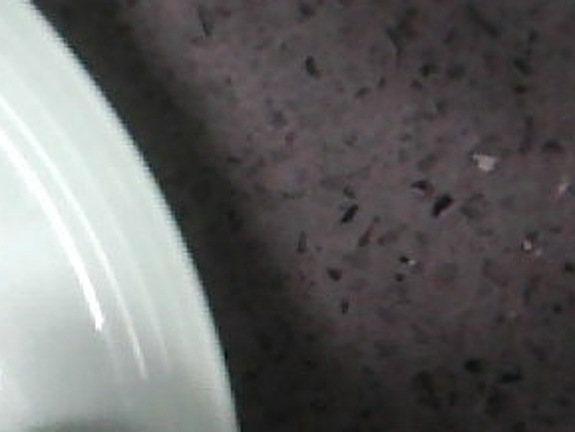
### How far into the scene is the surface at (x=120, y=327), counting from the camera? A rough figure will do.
12 centimeters.

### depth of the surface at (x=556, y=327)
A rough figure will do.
13 centimeters.

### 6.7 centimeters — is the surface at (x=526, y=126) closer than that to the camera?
No.

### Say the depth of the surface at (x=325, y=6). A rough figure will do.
12 centimeters.

